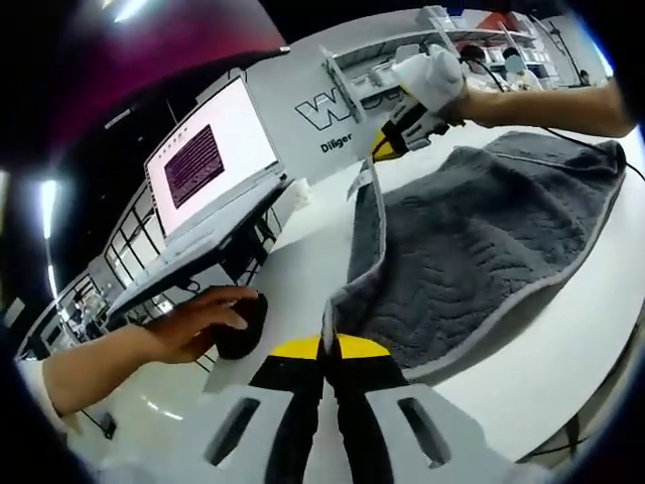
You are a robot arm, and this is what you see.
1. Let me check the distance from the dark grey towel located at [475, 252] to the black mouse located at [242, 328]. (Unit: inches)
I get 9.4 inches.
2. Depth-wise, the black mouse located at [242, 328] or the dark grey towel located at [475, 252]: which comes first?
The dark grey towel is closer.
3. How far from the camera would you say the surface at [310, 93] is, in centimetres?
Approximately 228.3 centimetres.
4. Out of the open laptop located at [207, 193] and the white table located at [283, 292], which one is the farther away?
The open laptop, it's more distant.
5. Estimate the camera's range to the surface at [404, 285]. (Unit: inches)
6.7 inches or so.
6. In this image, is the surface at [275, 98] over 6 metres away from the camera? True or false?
False.
